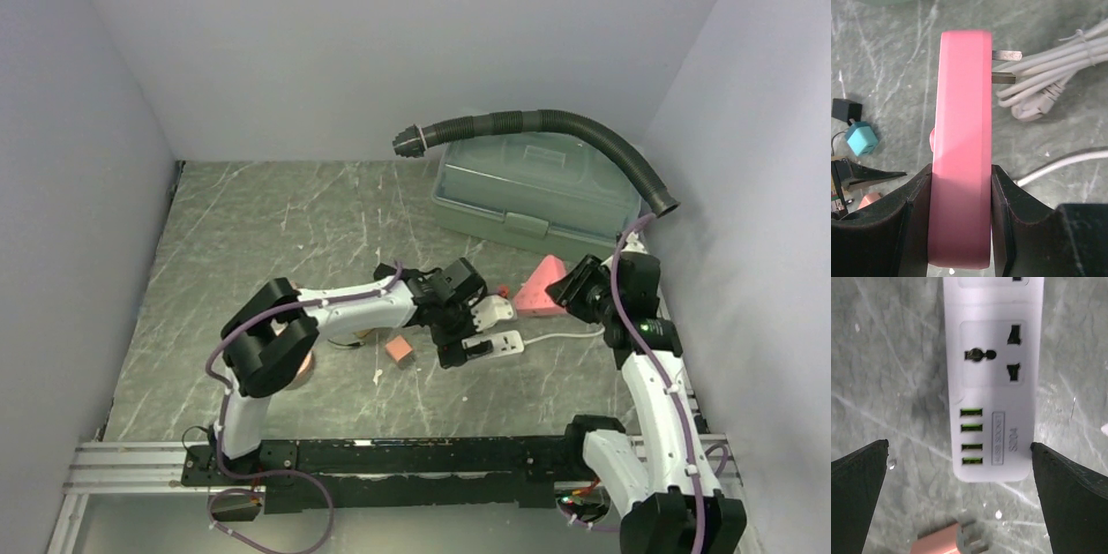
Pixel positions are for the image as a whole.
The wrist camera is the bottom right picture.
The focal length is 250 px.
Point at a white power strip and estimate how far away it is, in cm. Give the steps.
Location: (994, 375)
Opposite edges: (948, 379), (1037, 379)
Apparent size = 1037 − 948 = 89 px
True size ≈ 4.7 cm
Distance from the camera = focal length × true size / apparent size = 250 × 4.7 / 89 = 13.2 cm
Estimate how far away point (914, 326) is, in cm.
15.5
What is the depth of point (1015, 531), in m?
0.210
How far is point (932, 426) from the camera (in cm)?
17.8
